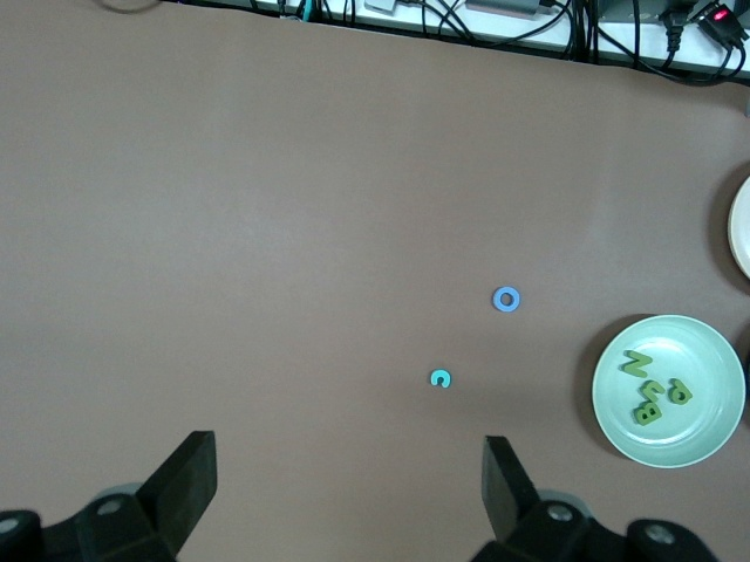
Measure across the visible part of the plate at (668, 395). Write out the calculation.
Actual span ≈ 19.6 cm
Edges: (668, 315), (668, 467)
Span in the image = 467 - 315 = 152 px
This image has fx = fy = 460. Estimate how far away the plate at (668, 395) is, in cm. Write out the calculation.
Depth = focal length * actual span / span in the image = 460 * 19.6 / 152 = 59.3 cm
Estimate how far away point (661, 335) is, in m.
0.594
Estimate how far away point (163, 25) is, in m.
0.589
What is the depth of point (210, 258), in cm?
59.3
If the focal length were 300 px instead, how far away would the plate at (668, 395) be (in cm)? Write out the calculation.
Depth = focal length * actual span / span in the image = 300 * 19.6 / 152 = 38.7 cm
